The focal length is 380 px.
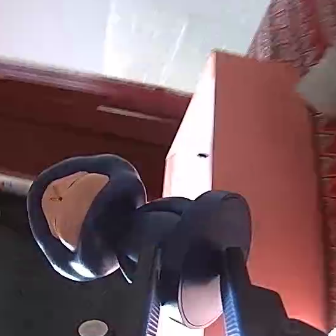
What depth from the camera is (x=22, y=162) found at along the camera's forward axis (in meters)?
1.72

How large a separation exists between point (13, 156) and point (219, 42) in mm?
1195

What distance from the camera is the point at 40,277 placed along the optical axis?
2126mm

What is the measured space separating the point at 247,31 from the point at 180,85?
0.29 m

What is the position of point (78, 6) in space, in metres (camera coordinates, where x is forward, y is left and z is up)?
(0.872, 0.229, 0.399)

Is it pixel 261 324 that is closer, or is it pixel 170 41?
pixel 261 324

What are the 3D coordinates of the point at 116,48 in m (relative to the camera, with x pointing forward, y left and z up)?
(0.994, 0.142, 0.326)

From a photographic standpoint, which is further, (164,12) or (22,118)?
(22,118)

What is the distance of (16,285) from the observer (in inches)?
81.86

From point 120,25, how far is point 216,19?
243 mm

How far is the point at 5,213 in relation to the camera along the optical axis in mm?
2060

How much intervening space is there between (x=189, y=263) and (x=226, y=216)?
0.02 metres

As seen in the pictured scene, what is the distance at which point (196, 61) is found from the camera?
3.334 feet

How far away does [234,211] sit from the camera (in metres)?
0.14

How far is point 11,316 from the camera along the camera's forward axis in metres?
2.00

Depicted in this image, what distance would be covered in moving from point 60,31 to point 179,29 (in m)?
0.32

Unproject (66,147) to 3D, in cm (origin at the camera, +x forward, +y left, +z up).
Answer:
(178.2, 48.9, 9.6)

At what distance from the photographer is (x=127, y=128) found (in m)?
1.85

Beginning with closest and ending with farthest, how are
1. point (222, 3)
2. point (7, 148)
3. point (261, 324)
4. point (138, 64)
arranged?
point (261, 324) → point (222, 3) → point (138, 64) → point (7, 148)

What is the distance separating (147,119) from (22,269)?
1183 mm

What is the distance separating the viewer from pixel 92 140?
5.978ft

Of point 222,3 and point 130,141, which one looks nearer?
point 222,3

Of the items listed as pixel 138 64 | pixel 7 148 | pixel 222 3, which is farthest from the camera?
pixel 7 148
